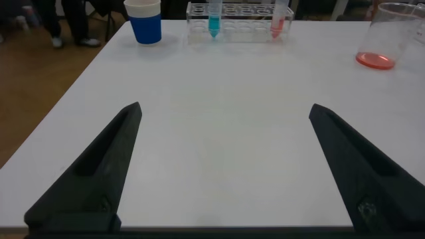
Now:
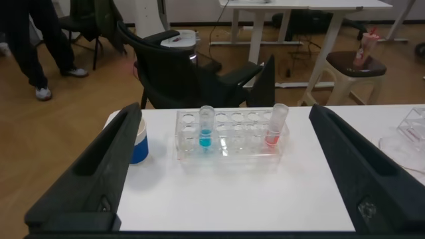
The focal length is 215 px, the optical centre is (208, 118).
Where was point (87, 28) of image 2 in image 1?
out of view
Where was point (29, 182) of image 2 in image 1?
hidden
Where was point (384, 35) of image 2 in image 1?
hidden
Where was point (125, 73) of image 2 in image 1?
hidden
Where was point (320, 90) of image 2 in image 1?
hidden
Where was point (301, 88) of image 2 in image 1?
hidden
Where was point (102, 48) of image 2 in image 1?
[114, 23]
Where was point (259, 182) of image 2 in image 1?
[265, 57]
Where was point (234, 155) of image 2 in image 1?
[242, 43]
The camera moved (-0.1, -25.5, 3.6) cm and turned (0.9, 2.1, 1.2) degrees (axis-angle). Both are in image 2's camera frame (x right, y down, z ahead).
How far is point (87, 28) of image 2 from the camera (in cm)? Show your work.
Same point in image 1: out of view, so can't triangulate
Depth by eye: about 197.4 cm
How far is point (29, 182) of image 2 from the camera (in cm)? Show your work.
Same point in image 1: hidden, so can't triangulate
Depth by eye: about 119.9 cm
